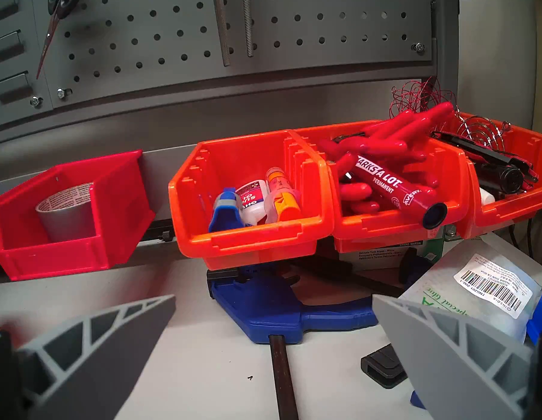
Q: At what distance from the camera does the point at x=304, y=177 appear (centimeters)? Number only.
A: 21.2
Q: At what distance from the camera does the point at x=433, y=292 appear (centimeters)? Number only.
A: 22.2
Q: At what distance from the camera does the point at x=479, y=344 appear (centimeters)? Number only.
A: 6.7
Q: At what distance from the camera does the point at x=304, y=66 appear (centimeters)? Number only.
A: 32.6
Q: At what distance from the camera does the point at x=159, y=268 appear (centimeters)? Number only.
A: 39.0
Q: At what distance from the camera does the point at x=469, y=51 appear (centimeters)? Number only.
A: 43.8
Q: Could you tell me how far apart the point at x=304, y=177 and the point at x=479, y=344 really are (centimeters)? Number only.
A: 15.9
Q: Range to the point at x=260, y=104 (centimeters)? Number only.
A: 44.9
